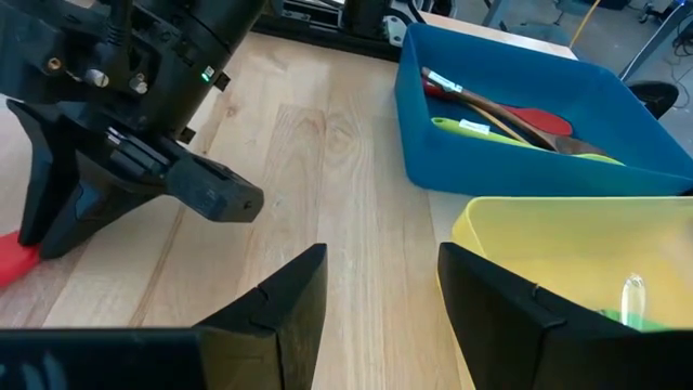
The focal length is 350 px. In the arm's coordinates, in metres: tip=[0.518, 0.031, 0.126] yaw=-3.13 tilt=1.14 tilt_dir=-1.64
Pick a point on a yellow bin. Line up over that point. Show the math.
Yellow bin: pixel (563, 234)
Where the gripper would land: (326, 381)
Gap right in the image ≈ 0.175 m
Gap up in the image ≈ 0.107 m
Image right, in the arm's axes = (cos(yaw), sin(yaw)) = (cos(-3.13), sin(-3.13)) = (-1.000, -0.012)
Image up, in the arm's axes = (-sin(yaw), cos(yaw)) = (0.012, -1.000)
Move = gap right * image right + gap up * image up = 0.175 * (-1.000, -0.012) + 0.107 * (0.012, -1.000) = (-0.174, -0.109) m
New position = tip + move = (0.518, 0.031) + (-0.174, -0.109) = (0.344, -0.078) m
Distance to move = sqrt((-0.174)^2 + (-0.109)^2) = 0.205 m
Already lined up (within 0.02 m)? 0.205 >= 0.02, so no
